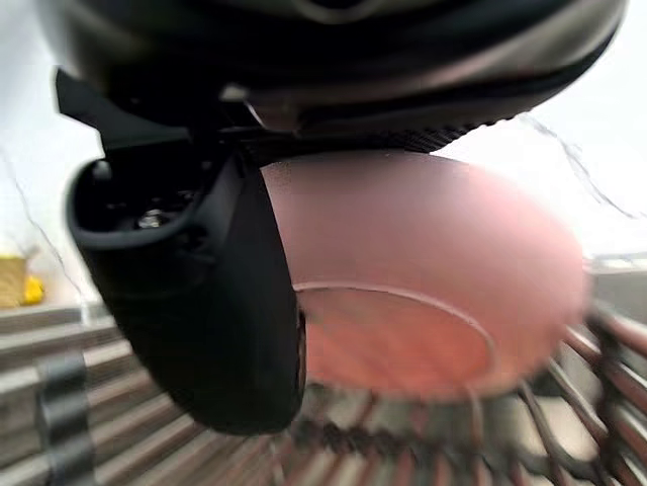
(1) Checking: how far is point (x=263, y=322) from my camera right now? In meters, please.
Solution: Around 0.069 m
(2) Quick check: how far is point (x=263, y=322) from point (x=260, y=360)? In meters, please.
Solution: Around 0.011 m
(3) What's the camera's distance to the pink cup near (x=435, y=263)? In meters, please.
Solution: Around 0.092 m
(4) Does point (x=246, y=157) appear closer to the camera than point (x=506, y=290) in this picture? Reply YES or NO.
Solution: YES
